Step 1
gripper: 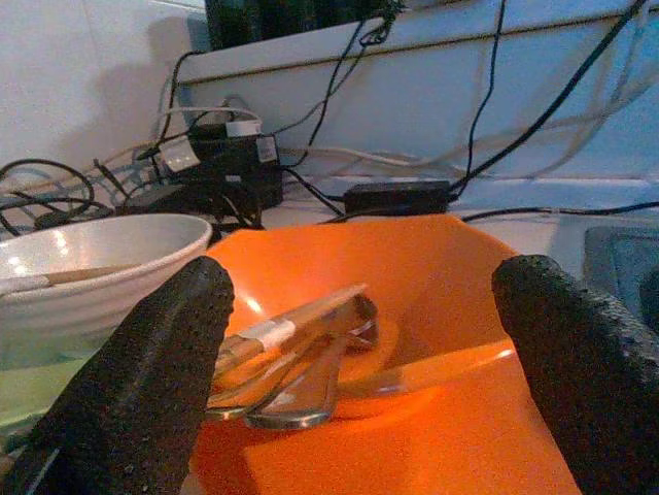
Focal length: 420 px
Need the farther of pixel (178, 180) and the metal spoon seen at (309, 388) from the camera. pixel (178, 180)
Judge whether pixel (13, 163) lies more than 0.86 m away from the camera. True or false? false
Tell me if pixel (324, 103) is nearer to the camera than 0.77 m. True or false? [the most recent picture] true
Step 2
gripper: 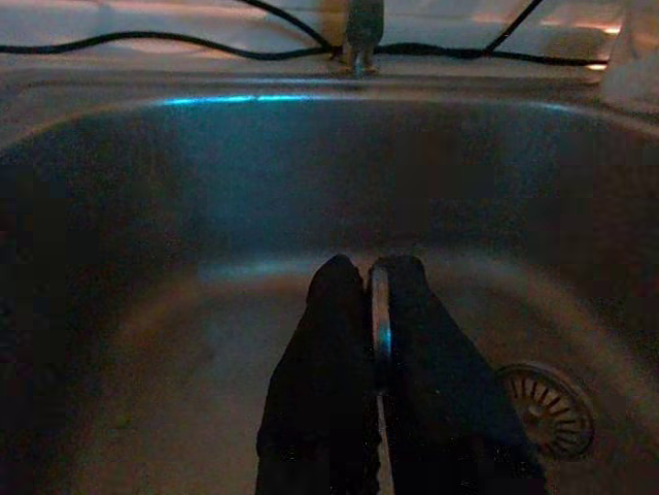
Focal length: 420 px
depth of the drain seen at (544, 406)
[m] about 0.329 m
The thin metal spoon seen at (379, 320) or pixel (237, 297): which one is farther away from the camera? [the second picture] pixel (237, 297)
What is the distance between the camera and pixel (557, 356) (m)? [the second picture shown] about 0.357 m
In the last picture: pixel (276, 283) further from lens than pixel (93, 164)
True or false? true
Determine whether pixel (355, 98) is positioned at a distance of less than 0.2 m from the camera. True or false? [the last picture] false
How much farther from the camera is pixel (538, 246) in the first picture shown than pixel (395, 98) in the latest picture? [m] 0.074 m
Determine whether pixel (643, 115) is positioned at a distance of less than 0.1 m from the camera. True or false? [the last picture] false
